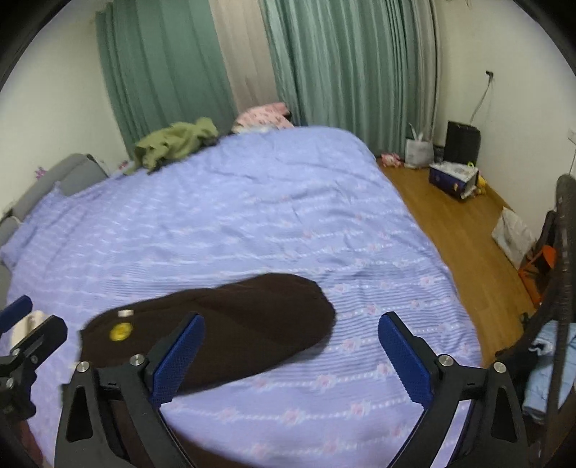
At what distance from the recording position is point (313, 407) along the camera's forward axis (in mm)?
231

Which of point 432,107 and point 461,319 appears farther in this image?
point 432,107

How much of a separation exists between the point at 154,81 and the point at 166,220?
1.914m

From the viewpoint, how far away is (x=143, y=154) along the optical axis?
1.143m

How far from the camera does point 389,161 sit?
1.776 metres

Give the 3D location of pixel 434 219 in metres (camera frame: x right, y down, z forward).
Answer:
(0.929, -0.183, 1.222)

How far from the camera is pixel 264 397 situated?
24.4 cm

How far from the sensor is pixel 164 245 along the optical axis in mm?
478

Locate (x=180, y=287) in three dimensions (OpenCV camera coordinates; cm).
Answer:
(-21.5, 7.6, 38.6)

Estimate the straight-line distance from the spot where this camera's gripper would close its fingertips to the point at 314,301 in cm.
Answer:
19.8

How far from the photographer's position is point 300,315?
1.019 ft

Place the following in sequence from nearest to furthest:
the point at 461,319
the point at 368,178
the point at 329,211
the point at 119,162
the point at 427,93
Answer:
1. the point at 461,319
2. the point at 329,211
3. the point at 368,178
4. the point at 427,93
5. the point at 119,162

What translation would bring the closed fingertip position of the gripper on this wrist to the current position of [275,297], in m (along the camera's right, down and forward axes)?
(-0.026, 0.040, 0.205)

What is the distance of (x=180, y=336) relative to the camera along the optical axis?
8.2 centimetres

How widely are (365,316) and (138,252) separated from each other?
540 millimetres

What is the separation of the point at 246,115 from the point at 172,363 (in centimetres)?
180.5

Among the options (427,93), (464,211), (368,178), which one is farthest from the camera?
(427,93)

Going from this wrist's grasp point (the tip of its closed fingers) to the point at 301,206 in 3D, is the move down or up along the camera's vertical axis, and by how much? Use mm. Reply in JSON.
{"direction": "up", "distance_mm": 139}

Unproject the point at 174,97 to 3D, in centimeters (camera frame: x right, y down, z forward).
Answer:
(-111.1, -142.1, 151.9)

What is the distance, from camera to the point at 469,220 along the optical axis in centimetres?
117.6

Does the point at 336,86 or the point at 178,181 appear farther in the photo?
the point at 336,86

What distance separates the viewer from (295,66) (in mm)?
1344

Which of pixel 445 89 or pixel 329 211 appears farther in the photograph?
pixel 445 89

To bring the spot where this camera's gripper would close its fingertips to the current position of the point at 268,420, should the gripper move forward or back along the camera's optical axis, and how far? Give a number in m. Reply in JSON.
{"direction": "forward", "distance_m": 0.091}

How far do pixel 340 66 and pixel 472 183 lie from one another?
140.9cm

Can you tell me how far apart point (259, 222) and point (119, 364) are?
420 mm

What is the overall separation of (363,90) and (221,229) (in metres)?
1.794
